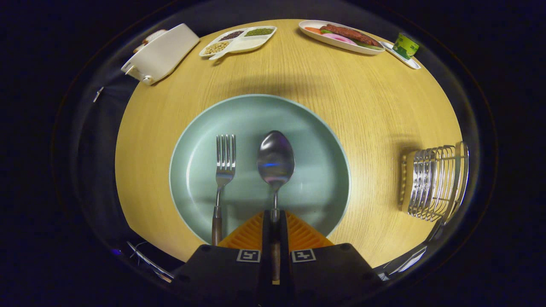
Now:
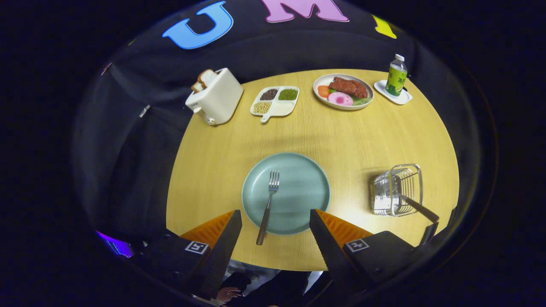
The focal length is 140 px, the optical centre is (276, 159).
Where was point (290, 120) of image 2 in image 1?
[260, 56]
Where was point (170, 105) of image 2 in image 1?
[124, 79]
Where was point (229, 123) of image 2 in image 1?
[171, 76]
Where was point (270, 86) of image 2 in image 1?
[235, 29]
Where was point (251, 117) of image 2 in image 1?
[200, 62]
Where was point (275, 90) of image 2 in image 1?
[241, 31]
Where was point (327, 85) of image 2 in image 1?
[318, 28]
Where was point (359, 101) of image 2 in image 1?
[367, 47]
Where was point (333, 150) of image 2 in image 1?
[342, 98]
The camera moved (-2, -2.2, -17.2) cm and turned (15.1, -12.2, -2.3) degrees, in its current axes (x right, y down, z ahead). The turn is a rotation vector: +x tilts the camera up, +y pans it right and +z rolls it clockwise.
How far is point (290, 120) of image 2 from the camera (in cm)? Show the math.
Match in image 1: (260, 56)
Lens distortion: too large to triangulate
Depth ≈ 39.2 cm
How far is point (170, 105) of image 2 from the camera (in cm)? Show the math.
Match in image 1: (124, 79)
Lens distortion: too large to triangulate
Depth ≈ 59.6 cm
